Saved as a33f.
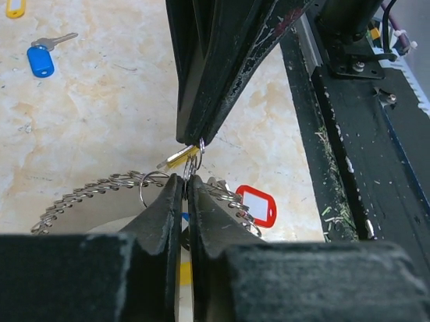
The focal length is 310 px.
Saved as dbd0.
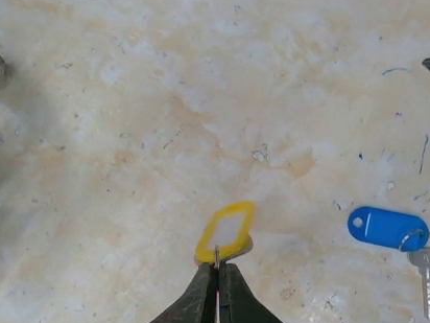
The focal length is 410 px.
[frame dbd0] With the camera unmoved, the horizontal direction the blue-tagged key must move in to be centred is left.
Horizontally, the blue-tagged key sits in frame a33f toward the left.
